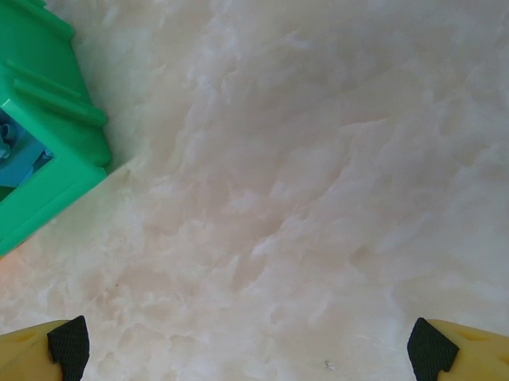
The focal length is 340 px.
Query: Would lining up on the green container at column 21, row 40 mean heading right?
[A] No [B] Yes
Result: [A] No
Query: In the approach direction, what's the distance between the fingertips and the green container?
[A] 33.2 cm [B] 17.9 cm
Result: [B] 17.9 cm
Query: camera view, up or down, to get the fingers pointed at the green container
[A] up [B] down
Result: [A] up
